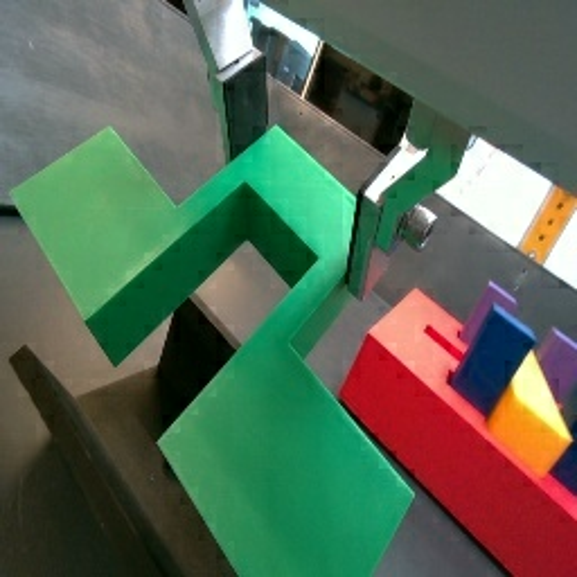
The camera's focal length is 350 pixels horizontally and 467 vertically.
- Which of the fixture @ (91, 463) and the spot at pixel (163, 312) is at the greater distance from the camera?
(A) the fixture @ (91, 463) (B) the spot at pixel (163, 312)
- B
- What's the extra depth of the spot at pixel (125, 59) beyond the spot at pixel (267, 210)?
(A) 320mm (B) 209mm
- B
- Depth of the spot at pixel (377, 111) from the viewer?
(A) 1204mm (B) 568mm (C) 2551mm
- C
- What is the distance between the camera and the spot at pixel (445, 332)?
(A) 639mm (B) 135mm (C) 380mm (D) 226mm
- C
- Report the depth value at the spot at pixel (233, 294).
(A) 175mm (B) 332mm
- B
